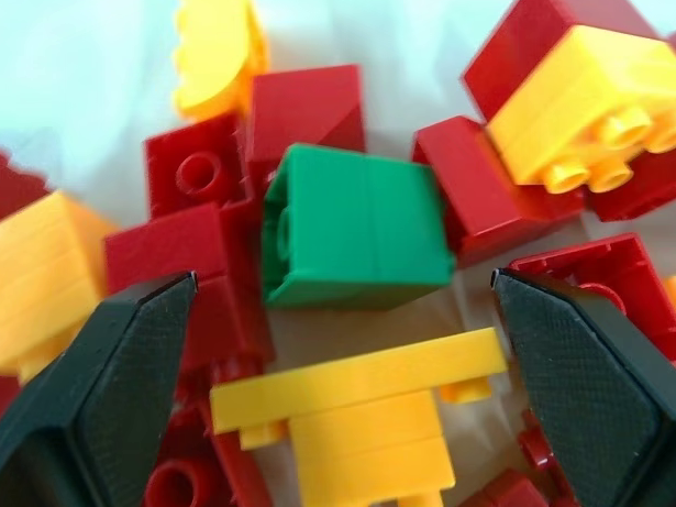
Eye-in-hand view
As the crow flies, the surface at x=156, y=363 to the surface at x=667, y=293 is 4.3 inches.
In the depth comparison of the surface at x=667, y=293 and the surface at x=156, y=363, the closer one is the surface at x=156, y=363.
The range from the camera to the surface at x=501, y=131 is 4.2 inches.
Comparing the surface at x=478, y=433 with the surface at x=333, y=2, the nearer to the camera is the surface at x=478, y=433.
The camera is separated from the surface at x=19, y=277 by 3.9 inches.
